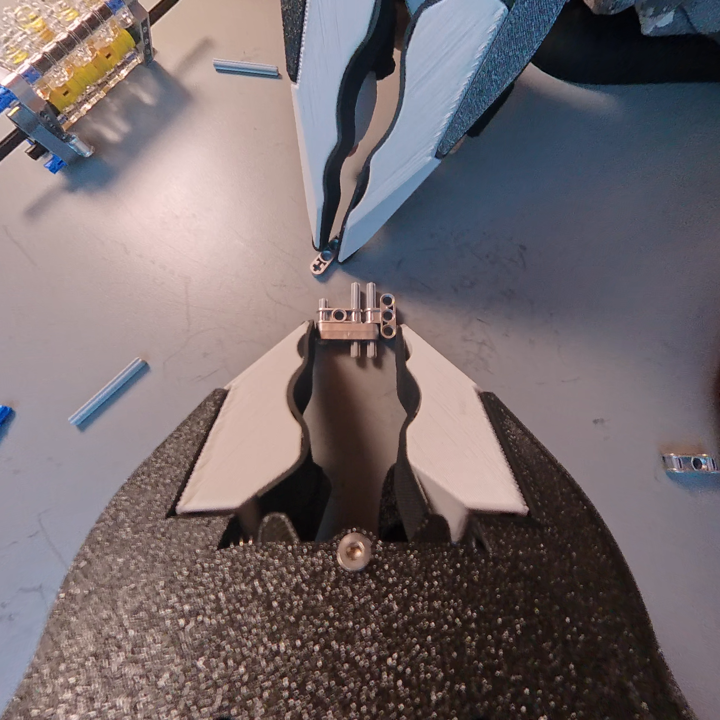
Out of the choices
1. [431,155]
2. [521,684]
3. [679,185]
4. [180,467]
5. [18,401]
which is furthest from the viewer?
[679,185]

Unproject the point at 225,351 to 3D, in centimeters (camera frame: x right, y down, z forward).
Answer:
(-6.7, -0.4, 15.0)

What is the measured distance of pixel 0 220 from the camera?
159 mm

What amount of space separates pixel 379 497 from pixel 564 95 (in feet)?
0.89

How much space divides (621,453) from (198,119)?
0.29 metres

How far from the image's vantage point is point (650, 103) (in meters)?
0.20

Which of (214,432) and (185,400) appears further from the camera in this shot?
(185,400)

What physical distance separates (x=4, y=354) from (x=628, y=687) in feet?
0.77

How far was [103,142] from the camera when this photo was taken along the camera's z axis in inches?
6.80

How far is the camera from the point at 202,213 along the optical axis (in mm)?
166

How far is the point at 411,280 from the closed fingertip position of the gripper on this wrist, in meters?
0.04

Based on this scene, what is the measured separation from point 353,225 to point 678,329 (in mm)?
182

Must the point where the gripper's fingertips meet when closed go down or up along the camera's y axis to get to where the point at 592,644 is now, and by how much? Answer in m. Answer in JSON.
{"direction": "down", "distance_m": 0.054}

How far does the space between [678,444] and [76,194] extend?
0.34m

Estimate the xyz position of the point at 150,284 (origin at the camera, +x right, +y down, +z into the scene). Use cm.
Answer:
(-10.8, -3.9, 15.5)

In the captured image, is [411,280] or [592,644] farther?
[411,280]

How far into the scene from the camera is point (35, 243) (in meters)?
0.16

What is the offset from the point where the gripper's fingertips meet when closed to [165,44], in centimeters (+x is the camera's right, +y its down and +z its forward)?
(-12.3, -18.4, 3.7)

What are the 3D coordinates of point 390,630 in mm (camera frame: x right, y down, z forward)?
(4, 39, 43)

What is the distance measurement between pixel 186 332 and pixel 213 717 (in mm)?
145

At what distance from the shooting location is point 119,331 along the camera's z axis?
0.15 meters

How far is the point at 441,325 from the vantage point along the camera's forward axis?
0.16 meters

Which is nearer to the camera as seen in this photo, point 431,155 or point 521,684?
point 521,684

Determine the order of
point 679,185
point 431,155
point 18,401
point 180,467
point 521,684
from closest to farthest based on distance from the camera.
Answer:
1. point 521,684
2. point 180,467
3. point 431,155
4. point 18,401
5. point 679,185

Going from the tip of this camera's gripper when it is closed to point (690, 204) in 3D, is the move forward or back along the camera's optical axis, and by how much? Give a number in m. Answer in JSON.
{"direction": "forward", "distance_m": 0.028}

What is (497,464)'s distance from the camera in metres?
0.07

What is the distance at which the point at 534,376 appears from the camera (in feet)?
0.51
